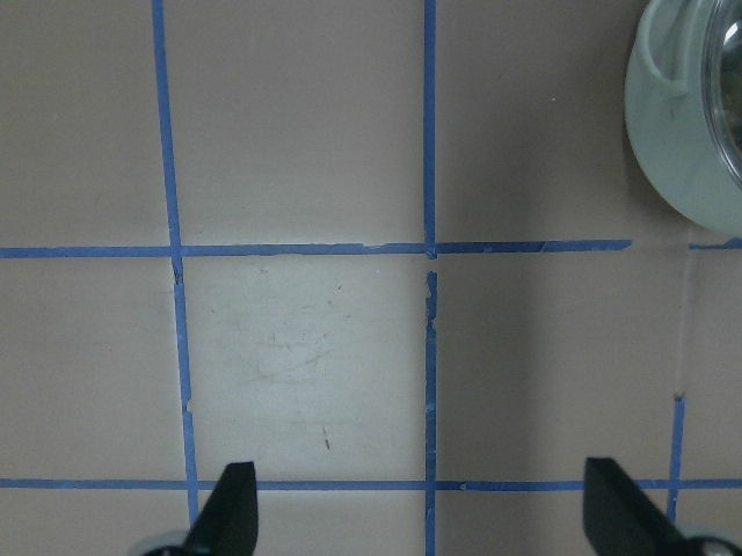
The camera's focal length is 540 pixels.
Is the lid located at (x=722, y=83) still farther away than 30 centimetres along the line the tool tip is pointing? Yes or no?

no

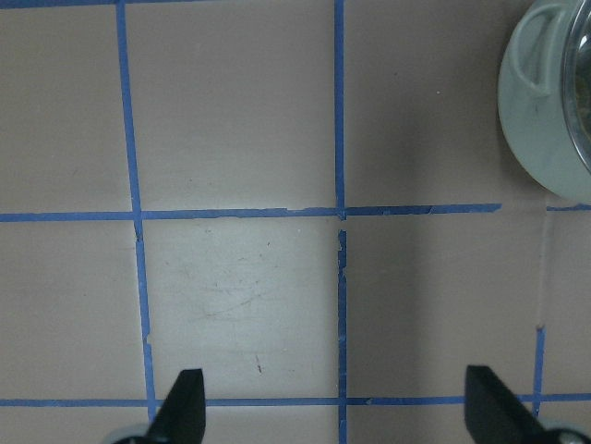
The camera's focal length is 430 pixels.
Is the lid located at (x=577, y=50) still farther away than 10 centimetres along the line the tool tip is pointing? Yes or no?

yes

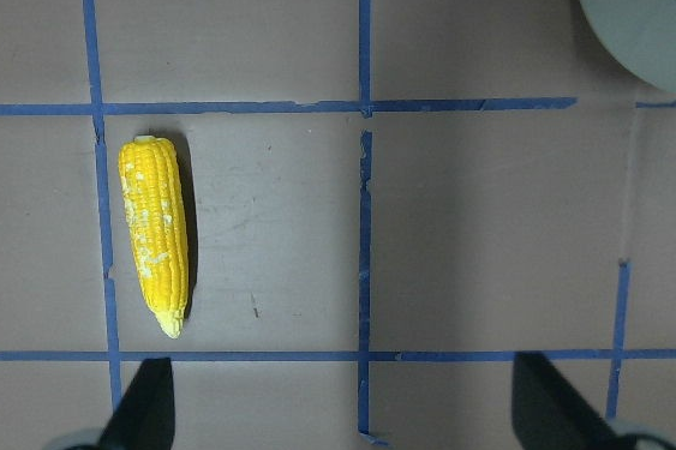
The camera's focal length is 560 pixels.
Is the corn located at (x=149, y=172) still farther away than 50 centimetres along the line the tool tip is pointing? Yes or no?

no

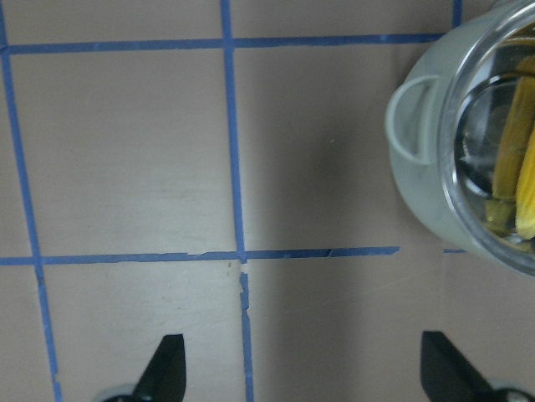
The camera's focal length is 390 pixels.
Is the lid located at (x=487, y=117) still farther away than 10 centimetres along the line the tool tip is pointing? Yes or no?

yes

